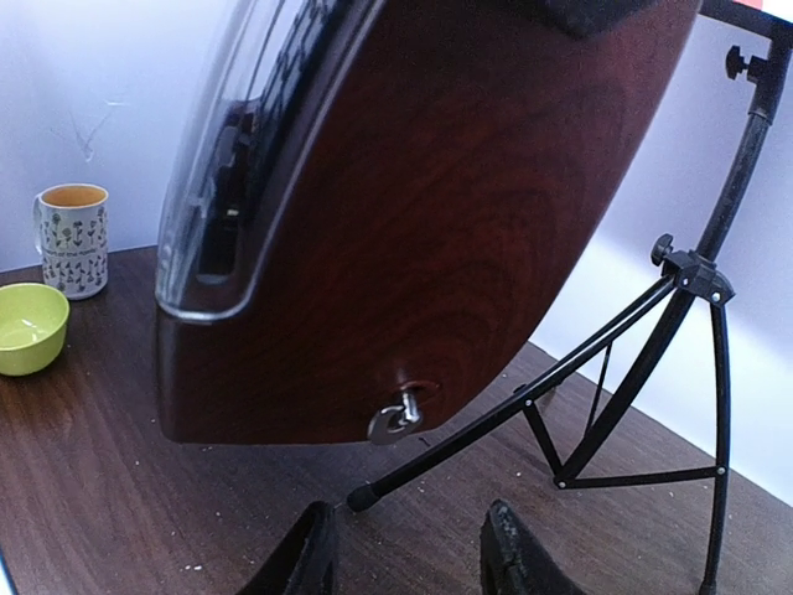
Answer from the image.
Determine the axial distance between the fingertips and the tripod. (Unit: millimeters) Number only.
182

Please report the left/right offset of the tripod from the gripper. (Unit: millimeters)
208 to the right

